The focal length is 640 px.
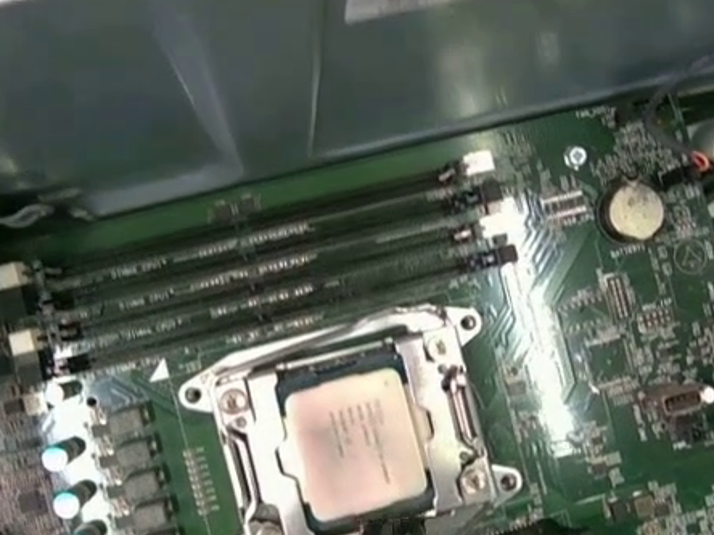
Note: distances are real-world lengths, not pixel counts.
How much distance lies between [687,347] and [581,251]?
52 mm

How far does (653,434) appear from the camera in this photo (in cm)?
22.1

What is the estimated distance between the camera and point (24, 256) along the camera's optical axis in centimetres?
20.4

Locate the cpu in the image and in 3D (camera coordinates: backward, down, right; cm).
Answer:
(359, 449), at (-20.2, 5.8, 0.1)

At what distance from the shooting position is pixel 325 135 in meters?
0.19

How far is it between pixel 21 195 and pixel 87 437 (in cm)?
8.0

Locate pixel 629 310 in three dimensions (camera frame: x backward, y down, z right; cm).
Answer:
(-22.3, 1.5, 9.6)

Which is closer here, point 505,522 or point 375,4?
point 375,4

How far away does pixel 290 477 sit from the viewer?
20.1cm

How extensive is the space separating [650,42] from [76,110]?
150 mm

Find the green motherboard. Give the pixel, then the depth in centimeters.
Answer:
(615,318), 22.3 centimeters

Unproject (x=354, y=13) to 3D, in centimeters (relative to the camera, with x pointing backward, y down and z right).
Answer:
(-11.4, -4.5, 0.0)

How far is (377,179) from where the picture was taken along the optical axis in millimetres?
216

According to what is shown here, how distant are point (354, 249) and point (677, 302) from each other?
0.12 metres

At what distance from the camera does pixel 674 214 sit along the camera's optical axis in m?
0.23

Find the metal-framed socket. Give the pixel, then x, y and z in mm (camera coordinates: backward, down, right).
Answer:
[238,418], at (-205, 49, -38)

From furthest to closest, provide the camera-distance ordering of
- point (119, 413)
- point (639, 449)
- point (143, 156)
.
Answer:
point (639, 449)
point (119, 413)
point (143, 156)

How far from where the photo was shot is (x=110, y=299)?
0.20 m

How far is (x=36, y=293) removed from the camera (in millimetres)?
193

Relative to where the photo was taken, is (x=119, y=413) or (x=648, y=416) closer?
(x=119, y=413)
